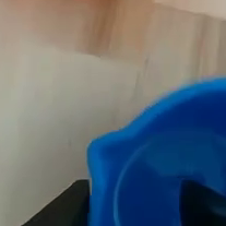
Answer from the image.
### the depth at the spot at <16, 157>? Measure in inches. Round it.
That's 5 in.

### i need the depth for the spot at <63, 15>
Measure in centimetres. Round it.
14 cm from the camera.

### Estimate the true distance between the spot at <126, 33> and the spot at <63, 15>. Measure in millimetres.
roughly 25 mm

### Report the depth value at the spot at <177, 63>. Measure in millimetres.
Estimated at 143 mm.

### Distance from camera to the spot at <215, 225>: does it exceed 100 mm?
nope

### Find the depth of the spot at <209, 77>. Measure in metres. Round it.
About 0.14 m from the camera.

